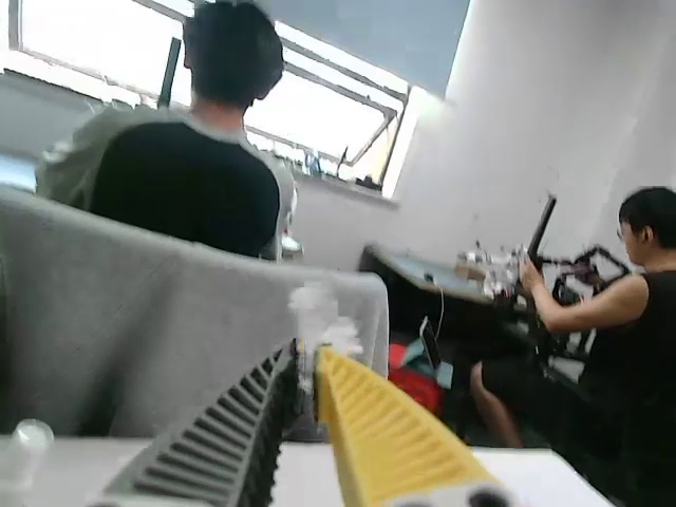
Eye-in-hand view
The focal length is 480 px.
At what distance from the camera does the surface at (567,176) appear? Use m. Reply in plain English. I'd say 2.78 m.
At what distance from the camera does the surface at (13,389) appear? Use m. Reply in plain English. I'd say 0.48 m.
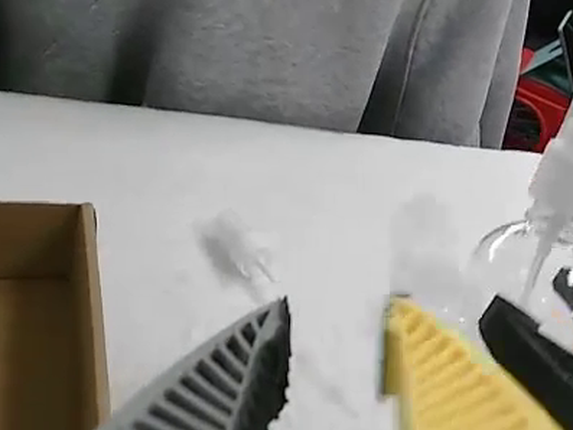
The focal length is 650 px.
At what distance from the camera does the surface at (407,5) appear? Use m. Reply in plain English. I'd say 0.50 m.
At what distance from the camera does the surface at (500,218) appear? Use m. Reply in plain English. I'd say 0.48 m.
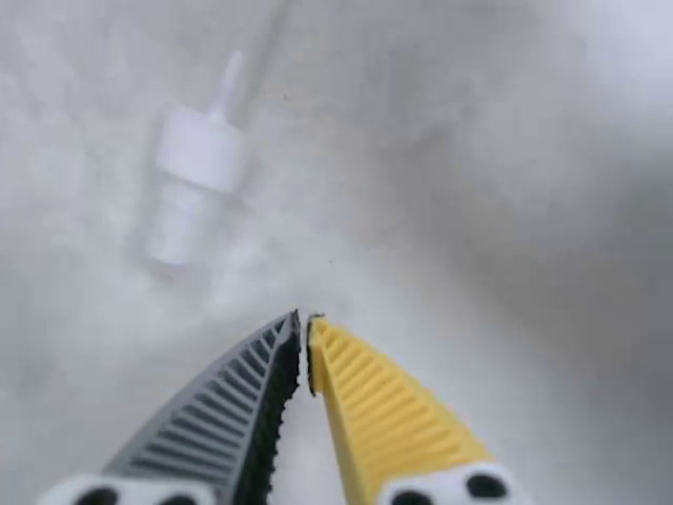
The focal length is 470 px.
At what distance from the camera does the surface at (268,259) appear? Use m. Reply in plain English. I'd say 0.15 m.
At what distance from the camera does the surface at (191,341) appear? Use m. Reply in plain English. I'd say 0.15 m.
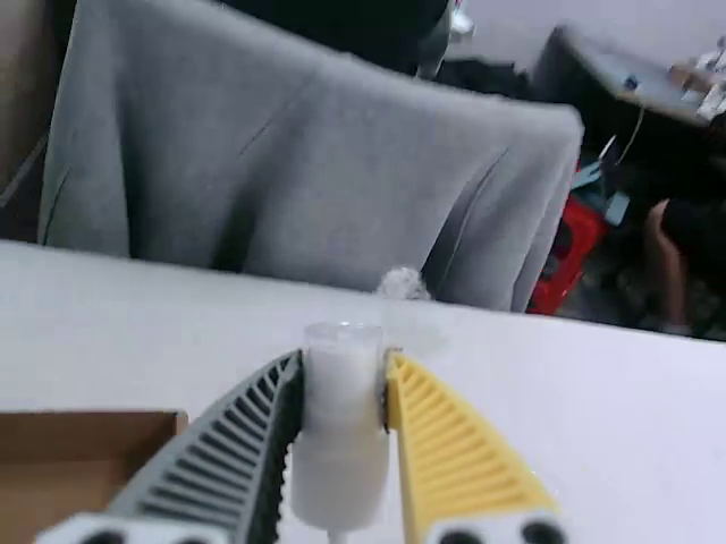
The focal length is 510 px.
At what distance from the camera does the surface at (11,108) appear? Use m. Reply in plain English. I'd say 1.11 m.
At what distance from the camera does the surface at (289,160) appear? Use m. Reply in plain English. I'd say 0.44 m.
